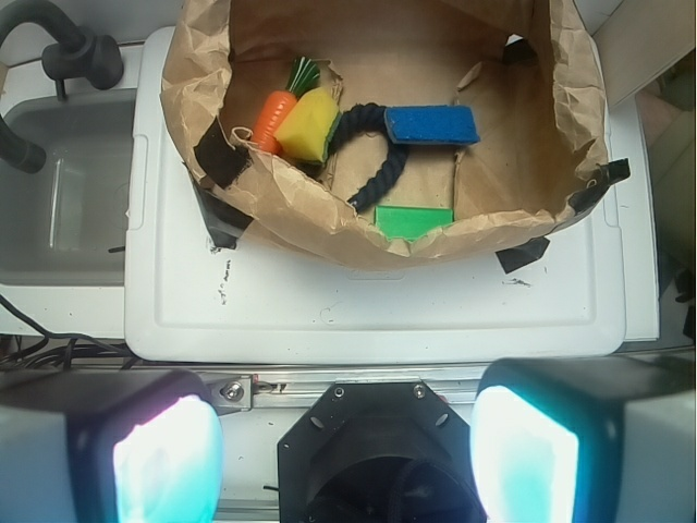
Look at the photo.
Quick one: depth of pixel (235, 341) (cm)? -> The depth is 28.4 cm.
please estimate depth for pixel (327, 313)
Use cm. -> Close to 28.6 cm.
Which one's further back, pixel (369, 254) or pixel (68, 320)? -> My answer is pixel (68, 320).
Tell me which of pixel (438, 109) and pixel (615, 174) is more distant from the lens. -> Pixel (438, 109) is further away.
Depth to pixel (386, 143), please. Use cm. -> 29.8 cm from the camera.
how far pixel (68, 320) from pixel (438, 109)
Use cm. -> The distance is about 34.8 cm.
